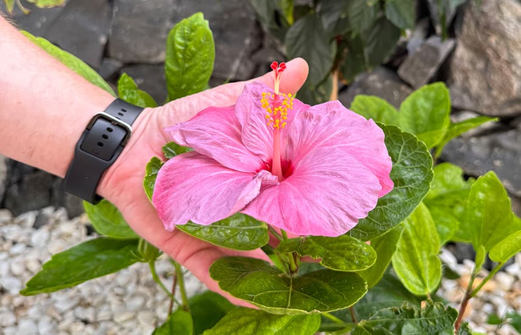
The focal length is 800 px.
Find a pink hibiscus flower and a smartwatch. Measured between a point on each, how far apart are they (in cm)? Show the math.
Pink hibiscus flower: at (275, 164), depth ≈ 45.4 cm
Smartwatch: at (99, 148), depth ≈ 54.0 cm
Difference across the image ≈ 11.7 cm
Depth difference = 54.0 - 45.4 = 8.6 cm
Straight-line distance = √(difference across the image² + depth difference²) = √(11.7² + 8.6²) = 14.5 cm
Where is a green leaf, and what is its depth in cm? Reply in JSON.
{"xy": [286, 287], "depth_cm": 46.3}
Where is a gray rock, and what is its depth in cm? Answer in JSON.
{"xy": [377, 87], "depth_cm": 108.3}
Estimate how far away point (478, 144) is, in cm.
104.7
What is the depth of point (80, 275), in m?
0.56
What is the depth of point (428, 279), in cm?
52.3
